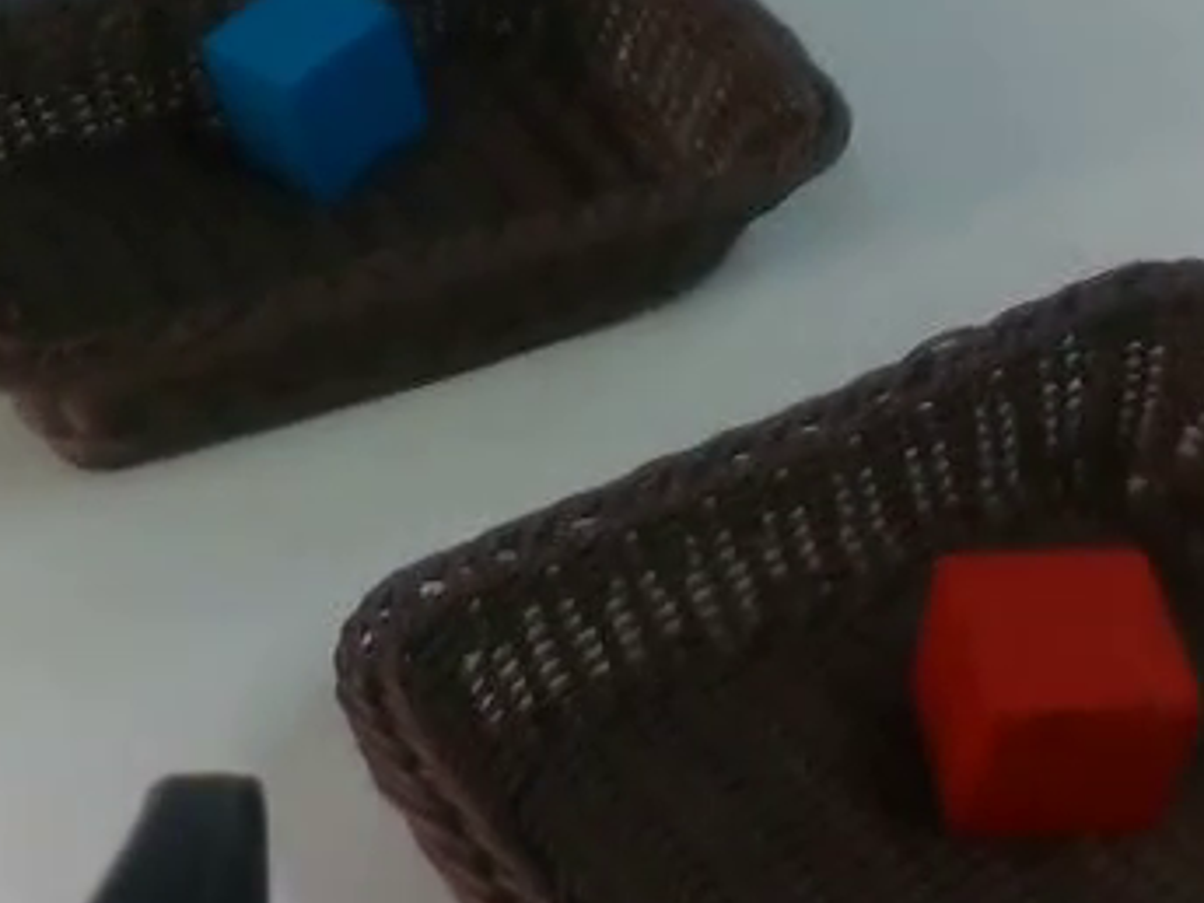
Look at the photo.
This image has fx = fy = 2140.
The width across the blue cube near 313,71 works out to 6.7 centimetres.
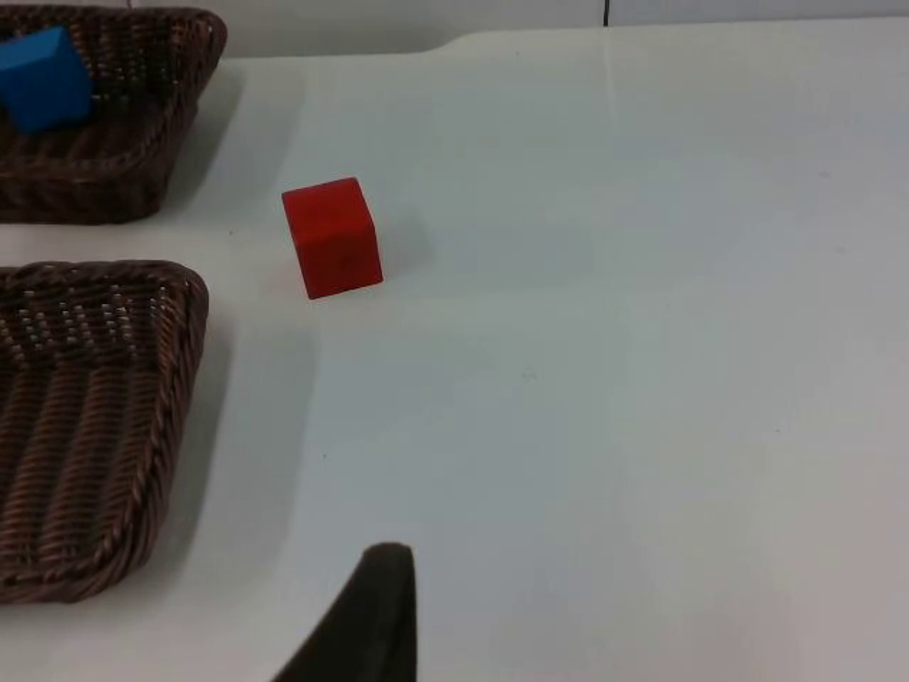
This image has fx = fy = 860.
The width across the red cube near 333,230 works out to 4.8 centimetres.
